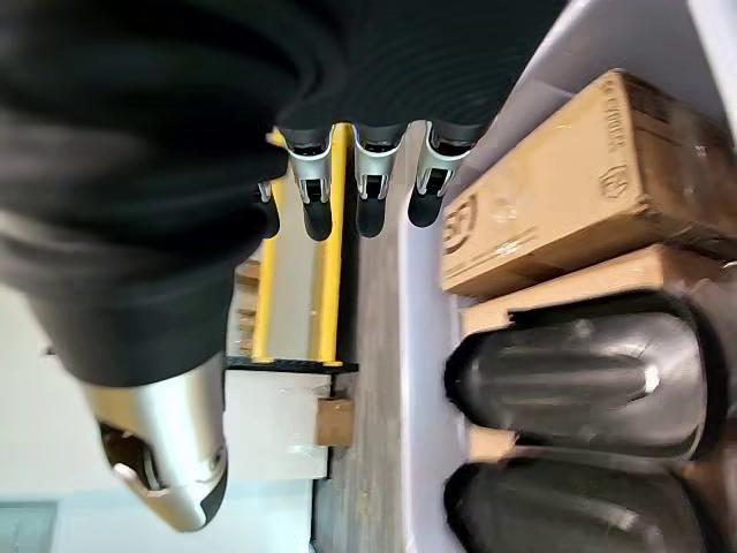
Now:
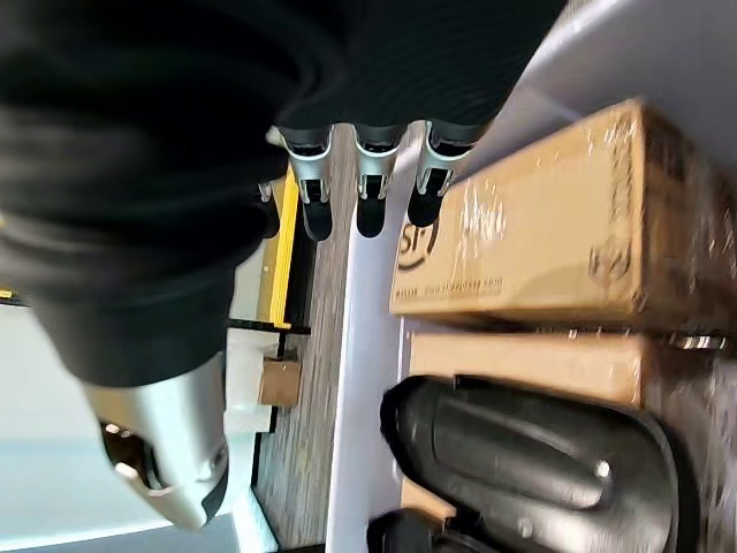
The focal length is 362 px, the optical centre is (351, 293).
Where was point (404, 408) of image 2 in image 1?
[464, 371]
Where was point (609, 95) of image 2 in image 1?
[593, 70]
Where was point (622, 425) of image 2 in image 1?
[654, 314]
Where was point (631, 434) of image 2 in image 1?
[660, 319]
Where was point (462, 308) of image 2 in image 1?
[506, 260]
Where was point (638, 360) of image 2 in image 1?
[657, 259]
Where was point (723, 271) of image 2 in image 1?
[722, 189]
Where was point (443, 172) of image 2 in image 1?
on the gripper
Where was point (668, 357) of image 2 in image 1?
[685, 257]
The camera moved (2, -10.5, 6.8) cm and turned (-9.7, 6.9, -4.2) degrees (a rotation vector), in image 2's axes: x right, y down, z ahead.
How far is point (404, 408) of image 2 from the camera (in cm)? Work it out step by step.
Match in image 1: (464, 371)
Lens distortion: small
With the camera's turn undone = (464, 371) rotated by (9.7, -6.9, 4.2) degrees = (412, 313)
Disparity in y = 313 − 408 = -95 px
Pixels from centre = 313 − 293 = 20 px
Depth = (focal length × move down − pixels from centre × move ahead) ÷ disparity = (362 × (-10.5) − 20 × 6.8) ÷ (-95) = (-3801 − 136) ÷ (-95) = -3937 ÷ (-95) = 41.4 cm
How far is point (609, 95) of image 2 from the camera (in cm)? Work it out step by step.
Match in image 1: (593, 70)
Lens distortion: small
With the camera's turn undone = (593, 70) rotated by (9.7, -6.9, 4.2) degrees = (577, 16)
Disparity in y = 16 − 95 = -79 px
Pixels from centre = 16 − 293 = -277 px
Depth = (focal length × move down − pixels from centre × move ahead) ÷ disparity = (362 × (-10.5) − (-277) × 6.8) ÷ (-79) = (-3801 − (-1883.6)) ÷ (-79) = -1917.4 ÷ (-79) = 24.3 cm
